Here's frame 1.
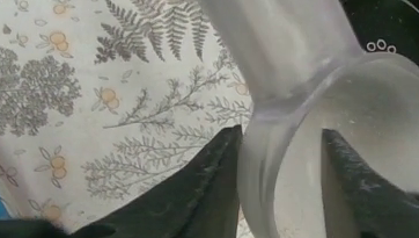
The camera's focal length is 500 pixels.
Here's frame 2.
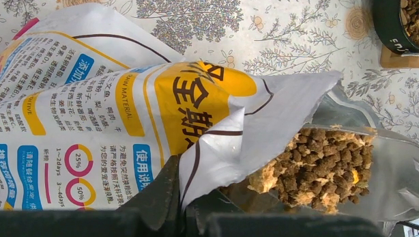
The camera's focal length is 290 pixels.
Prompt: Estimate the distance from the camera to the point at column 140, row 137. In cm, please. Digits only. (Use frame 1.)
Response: 40.2

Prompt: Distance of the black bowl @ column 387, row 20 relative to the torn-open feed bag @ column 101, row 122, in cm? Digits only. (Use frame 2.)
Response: 40.3

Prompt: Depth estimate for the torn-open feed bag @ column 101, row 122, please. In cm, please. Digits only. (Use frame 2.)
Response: 15.5

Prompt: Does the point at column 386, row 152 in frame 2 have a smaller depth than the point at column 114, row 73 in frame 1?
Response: yes

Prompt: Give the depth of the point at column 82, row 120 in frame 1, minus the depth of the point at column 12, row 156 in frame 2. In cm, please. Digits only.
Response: 22.8

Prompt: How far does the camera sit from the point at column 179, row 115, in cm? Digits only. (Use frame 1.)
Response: 40.7

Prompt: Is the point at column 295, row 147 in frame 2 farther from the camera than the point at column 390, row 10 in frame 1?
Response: no

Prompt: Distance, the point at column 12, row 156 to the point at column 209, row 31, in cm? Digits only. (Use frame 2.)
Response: 26.3

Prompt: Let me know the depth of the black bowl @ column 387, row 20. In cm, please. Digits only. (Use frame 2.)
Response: 40.2

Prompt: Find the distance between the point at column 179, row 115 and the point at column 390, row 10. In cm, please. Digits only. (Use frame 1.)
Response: 20.2

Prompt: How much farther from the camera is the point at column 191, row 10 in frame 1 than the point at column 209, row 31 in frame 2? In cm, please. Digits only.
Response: 5.6

